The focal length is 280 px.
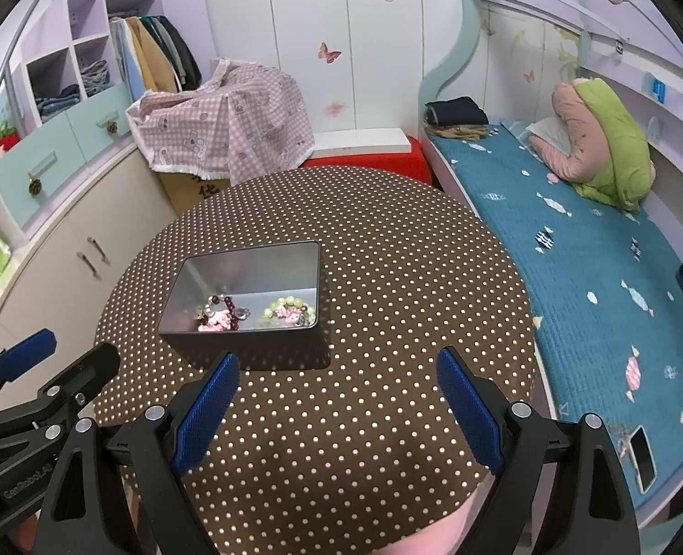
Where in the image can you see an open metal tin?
(324, 293)

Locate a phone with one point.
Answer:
(644, 452)

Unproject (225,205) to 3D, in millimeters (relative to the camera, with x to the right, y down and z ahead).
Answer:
(-202, -127, 454)

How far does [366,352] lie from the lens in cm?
25.0

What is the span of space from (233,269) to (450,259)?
0.796 feet

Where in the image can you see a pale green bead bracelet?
(290, 311)

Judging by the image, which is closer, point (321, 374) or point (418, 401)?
point (418, 401)

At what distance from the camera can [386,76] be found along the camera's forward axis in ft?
4.20

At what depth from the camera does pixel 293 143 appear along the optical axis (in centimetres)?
127.6

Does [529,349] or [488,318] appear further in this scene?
[488,318]

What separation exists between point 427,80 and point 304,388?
1671 millimetres

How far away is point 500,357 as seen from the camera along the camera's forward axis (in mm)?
226

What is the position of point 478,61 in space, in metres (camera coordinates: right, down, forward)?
(0.788, -1.235, 1.122)

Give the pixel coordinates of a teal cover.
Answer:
[591, 261]

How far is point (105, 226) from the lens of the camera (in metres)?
0.71

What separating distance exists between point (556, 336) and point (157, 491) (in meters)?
0.73

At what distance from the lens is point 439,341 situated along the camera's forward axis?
0.815 ft

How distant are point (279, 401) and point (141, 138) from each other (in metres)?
1.15

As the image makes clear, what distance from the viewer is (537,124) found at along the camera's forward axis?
105.8 cm

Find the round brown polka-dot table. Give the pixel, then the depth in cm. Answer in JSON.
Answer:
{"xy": [409, 270], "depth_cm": 31.1}

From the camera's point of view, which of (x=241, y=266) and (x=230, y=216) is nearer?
(x=241, y=266)

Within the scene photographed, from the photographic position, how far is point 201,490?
0.17 metres
